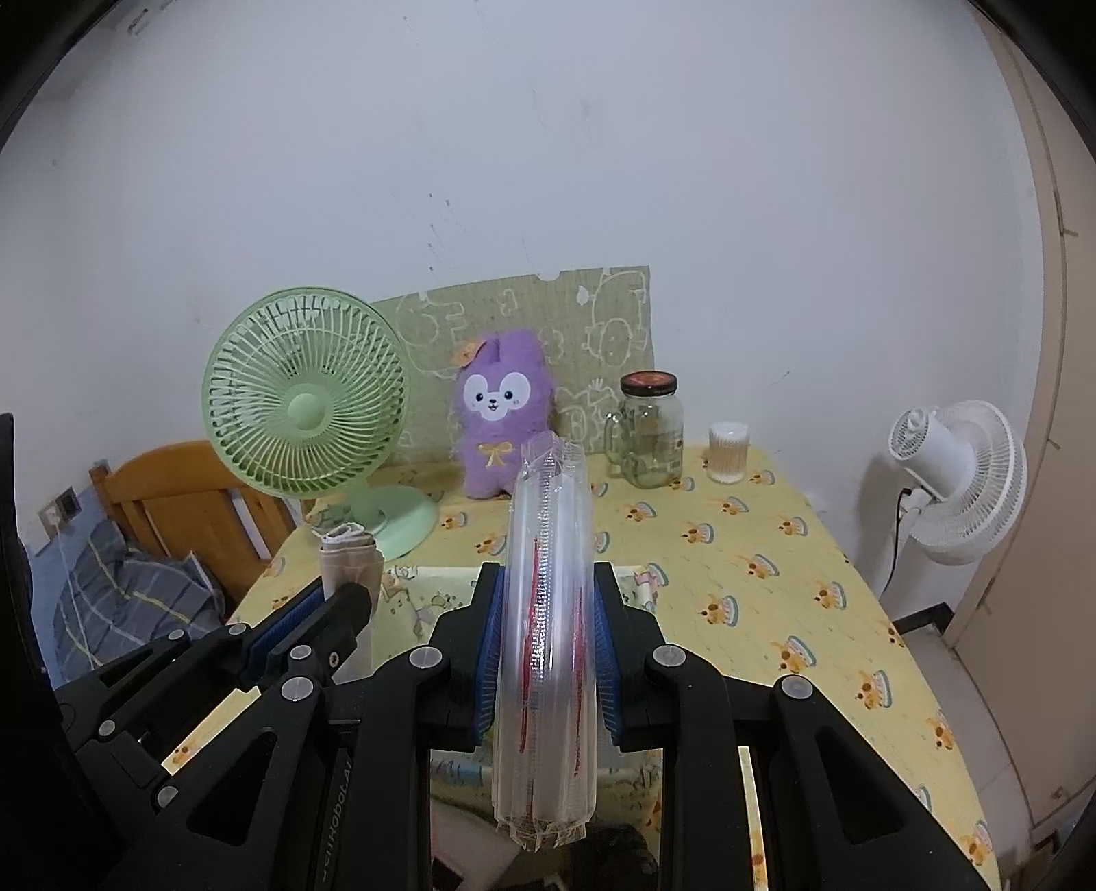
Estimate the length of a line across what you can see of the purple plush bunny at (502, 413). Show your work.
Real size ≈ 11.9 cm
Opposite edges: (459, 417), (548, 409)
Size in the image = √((548 - 459)² + (417 - 409)²) = 89 px
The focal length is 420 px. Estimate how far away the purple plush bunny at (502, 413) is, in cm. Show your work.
Distance = focal length × real size / size in the image = 420 × 11.9 / 89 = 56.2 cm
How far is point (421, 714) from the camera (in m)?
0.064
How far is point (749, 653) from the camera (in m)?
0.293
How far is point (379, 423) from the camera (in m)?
0.402
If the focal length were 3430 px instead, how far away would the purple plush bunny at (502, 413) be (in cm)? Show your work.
Distance = focal length × real size / size in the image = 3430 × 11.9 / 89 = 458.6 cm
